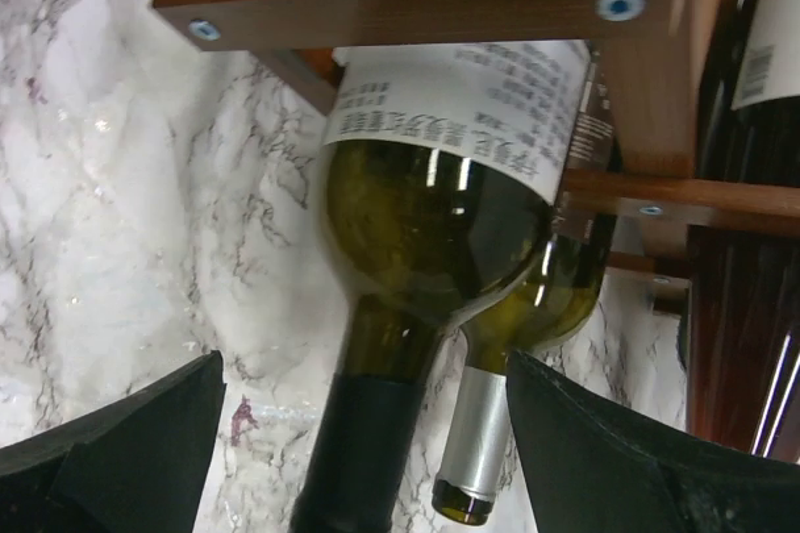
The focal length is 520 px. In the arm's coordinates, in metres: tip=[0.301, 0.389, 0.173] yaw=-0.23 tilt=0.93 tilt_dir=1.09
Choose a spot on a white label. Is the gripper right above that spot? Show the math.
White label: pixel (488, 103)
Going straight down, the gripper lands at: (362, 364)
Offset right in the image ≈ 0.025 m
Offset up in the image ≈ 0.065 m
Image right, in the arm's axes = (cos(yaw), sin(yaw)) = (cos(-0.23), sin(-0.23)) = (0.974, -0.228)
Image up, in the arm's axes = (-sin(yaw), cos(yaw)) = (0.228, 0.974)
Move = offset right × image right + offset up × image up = 0.025 × (0.974, -0.228) + 0.065 × (0.228, 0.974) = (0.039, 0.058) m
New position = tip + move = (0.301, 0.389) + (0.039, 0.058) = (0.340, 0.447) m
Distance to move = √(0.039² + 0.058²) = 0.070 m
Lined up (within 0.02 m)? 0.070 ≥ 0.02, so no
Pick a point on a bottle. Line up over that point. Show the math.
Bottle: pixel (448, 136)
Going straight down, the gripper lands at: (362, 364)
Offset right in the image ≈ 0.014 m
Offset up in the image ≈ 0.058 m
Image right, in the arm's axes = (cos(yaw), sin(yaw)) = (cos(-0.23), sin(-0.23)) = (0.974, -0.228)
Image up, in the arm's axes = (-sin(yaw), cos(yaw)) = (0.228, 0.974)
Move = offset right × image right + offset up × image up = 0.014 × (0.974, -0.228) + 0.058 × (0.228, 0.974) = (0.027, 0.053) m
New position = tip + move = (0.301, 0.389) + (0.027, 0.053) = (0.328, 0.442) m
Distance to move = √(0.027² + 0.053²) = 0.059 m
Lined up to begin with (within 0.02 m)? 0.059 ≥ 0.02, so no
